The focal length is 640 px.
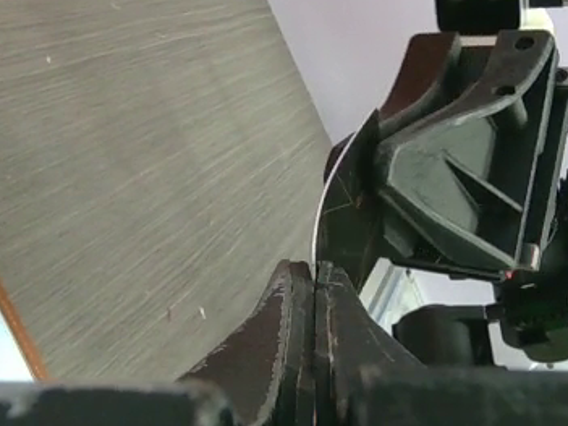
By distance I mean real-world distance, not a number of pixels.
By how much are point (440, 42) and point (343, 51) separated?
0.48 meters

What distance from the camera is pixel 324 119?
75.9 cm

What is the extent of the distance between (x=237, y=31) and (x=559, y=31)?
333 mm

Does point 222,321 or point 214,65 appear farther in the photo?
point 214,65

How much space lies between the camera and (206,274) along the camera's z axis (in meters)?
0.47

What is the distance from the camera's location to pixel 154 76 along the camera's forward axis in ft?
1.59

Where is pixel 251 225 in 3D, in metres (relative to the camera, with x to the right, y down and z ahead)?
(-0.027, 0.011, 0.539)

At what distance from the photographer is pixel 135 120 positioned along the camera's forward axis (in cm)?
45.1

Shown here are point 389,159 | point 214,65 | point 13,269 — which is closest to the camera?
point 389,159

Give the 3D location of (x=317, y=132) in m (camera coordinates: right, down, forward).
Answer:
(0.040, -0.093, 0.728)

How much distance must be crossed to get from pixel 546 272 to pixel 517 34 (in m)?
0.14

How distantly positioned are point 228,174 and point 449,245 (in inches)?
13.42

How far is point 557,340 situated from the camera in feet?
1.14

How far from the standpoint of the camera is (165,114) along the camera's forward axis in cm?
48.3

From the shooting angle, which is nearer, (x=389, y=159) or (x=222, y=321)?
(x=389, y=159)

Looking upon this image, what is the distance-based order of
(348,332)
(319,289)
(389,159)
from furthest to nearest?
1. (389,159)
2. (319,289)
3. (348,332)

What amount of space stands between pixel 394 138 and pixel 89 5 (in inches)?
12.84

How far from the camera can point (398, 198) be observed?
18.8 cm

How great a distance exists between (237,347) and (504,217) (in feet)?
0.52

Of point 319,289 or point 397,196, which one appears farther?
point 397,196

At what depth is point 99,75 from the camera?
0.43m

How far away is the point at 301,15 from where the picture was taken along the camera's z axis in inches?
28.77

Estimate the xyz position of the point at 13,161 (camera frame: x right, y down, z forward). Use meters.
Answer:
(-0.146, -0.028, 0.351)
